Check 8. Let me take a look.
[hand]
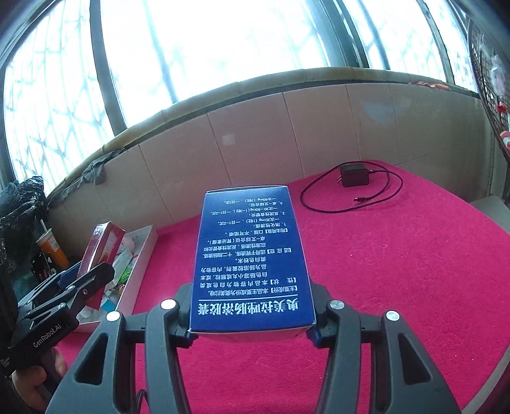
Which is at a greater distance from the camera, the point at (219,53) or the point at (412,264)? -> the point at (219,53)
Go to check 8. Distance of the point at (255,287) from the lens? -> 2.9 inches
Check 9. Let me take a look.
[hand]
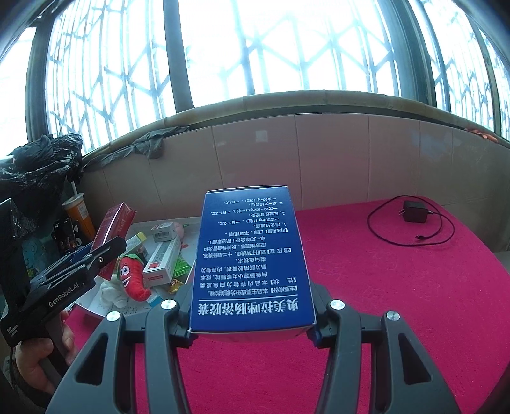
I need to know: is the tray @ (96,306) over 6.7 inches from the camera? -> yes
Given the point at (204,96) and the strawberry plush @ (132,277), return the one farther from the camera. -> the point at (204,96)
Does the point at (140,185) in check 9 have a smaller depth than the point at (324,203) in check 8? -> no
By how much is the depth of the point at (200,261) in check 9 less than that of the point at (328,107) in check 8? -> 14.6 inches
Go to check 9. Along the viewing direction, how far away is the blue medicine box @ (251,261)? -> 3.2 inches
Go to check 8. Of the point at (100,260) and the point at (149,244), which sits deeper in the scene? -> the point at (149,244)
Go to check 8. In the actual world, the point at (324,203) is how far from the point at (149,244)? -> 16.3 inches
